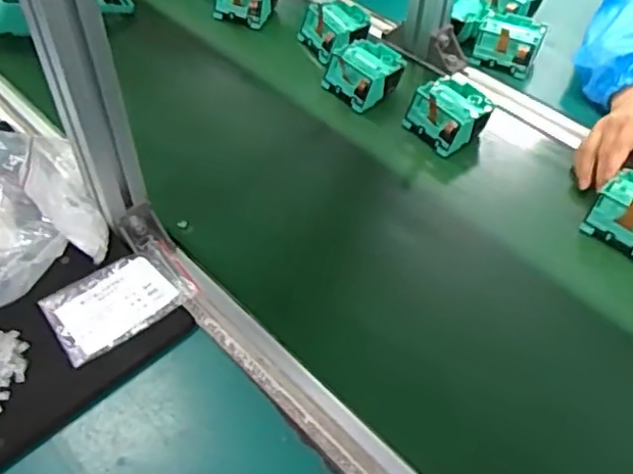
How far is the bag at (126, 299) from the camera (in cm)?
55.1
